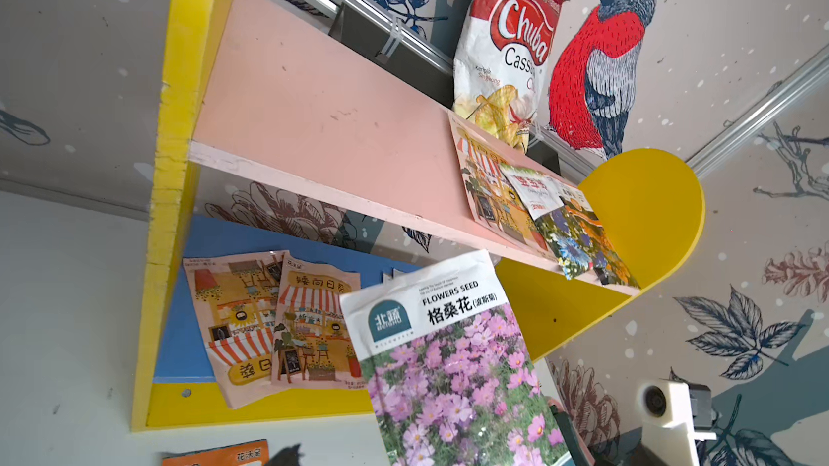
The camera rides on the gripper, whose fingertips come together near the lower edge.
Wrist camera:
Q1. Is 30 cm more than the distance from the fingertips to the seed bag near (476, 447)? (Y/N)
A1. Y

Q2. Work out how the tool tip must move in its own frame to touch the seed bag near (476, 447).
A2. 0.7 cm to the right, 9.2 cm down and 7.2 cm forward

